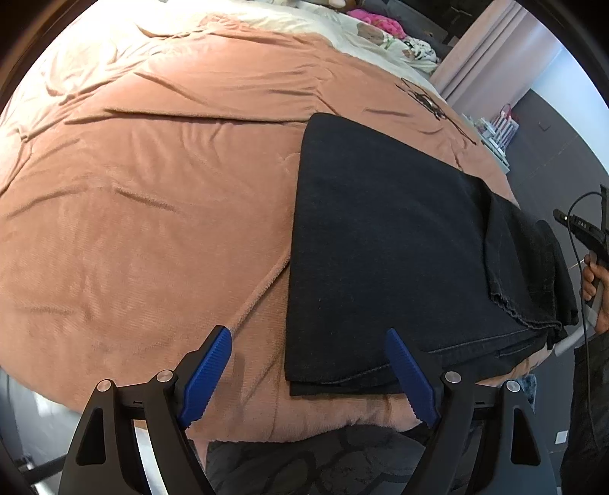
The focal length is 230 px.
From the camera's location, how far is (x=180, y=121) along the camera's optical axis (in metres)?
0.19

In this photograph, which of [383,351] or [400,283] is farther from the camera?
[400,283]

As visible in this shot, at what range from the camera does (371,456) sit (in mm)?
96

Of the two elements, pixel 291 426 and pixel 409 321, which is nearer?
pixel 291 426

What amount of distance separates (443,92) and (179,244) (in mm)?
1717

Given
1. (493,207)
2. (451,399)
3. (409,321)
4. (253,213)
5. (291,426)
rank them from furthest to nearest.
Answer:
(493,207) > (253,213) > (409,321) > (291,426) > (451,399)

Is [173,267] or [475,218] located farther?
[475,218]

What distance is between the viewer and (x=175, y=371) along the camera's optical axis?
70mm

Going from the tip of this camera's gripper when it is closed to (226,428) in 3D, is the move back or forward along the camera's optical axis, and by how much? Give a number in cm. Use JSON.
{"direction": "back", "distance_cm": 3.2}

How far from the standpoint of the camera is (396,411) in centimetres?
13.1

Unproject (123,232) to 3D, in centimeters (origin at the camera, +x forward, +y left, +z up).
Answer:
(12.5, 12.5, 2.0)

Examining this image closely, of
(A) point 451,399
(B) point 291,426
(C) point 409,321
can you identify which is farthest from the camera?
(C) point 409,321

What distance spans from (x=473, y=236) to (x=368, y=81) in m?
0.45

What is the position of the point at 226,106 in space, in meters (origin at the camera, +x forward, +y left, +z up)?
(0.225, 0.094, 0.186)

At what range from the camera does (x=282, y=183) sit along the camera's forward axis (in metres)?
0.19

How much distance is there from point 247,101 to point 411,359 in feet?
1.03

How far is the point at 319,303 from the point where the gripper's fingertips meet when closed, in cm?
1.4

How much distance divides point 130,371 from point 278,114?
0.29 meters

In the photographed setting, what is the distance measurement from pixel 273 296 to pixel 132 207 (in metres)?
0.12

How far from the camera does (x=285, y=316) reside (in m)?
0.14

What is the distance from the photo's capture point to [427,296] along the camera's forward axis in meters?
0.16

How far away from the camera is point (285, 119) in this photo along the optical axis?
24.2 cm

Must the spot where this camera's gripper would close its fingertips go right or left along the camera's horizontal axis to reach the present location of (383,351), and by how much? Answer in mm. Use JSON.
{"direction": "right", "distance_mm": 47}

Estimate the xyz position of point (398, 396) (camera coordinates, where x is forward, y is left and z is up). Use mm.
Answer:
(136, -66, -95)

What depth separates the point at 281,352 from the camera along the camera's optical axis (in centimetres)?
13.1

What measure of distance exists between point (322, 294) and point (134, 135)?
0.24 metres

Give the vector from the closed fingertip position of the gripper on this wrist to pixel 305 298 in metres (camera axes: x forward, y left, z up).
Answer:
(0.005, -0.001, 0.013)
